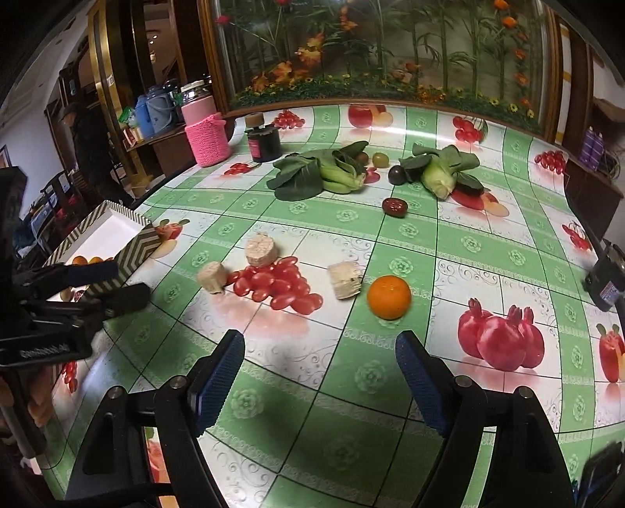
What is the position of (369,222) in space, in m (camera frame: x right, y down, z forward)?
(0.052, -0.048, 0.242)

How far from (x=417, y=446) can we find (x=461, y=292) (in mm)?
125

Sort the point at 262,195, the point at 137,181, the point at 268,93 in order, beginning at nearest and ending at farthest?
the point at 262,195
the point at 268,93
the point at 137,181

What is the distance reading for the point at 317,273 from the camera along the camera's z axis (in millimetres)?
202

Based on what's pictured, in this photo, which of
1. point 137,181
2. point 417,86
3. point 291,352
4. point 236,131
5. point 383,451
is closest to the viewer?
point 383,451

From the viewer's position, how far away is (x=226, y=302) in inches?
7.51

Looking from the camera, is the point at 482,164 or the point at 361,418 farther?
the point at 482,164

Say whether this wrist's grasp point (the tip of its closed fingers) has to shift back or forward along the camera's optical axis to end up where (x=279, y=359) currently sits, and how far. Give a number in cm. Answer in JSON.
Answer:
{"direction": "forward", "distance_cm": 2.5}

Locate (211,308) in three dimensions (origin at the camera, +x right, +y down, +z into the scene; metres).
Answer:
(-0.091, 0.034, 0.187)

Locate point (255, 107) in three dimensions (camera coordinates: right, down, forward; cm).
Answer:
(-35.2, -89.5, 107.9)

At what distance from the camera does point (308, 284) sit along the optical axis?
7.65 inches

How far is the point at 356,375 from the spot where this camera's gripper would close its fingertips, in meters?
0.04

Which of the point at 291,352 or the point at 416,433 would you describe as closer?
the point at 416,433

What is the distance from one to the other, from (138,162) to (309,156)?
6.914 ft

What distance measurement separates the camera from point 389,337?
15.7cm

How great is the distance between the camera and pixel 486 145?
1.051ft

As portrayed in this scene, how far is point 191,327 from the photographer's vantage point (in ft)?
0.58

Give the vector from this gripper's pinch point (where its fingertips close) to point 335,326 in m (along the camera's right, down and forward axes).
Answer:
(0.011, 0.004, 0.038)

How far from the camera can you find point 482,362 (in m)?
0.13

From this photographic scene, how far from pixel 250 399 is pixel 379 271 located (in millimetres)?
140

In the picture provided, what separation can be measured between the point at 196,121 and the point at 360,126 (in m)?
0.32

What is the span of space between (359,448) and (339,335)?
7.9 centimetres

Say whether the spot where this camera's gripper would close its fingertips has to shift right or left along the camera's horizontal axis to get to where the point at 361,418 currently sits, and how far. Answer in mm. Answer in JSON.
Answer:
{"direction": "right", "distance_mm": 24}

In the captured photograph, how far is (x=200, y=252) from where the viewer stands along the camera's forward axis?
0.24 metres

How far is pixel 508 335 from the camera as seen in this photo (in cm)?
14.0

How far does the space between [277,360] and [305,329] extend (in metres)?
0.03

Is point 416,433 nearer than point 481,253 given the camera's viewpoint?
Yes
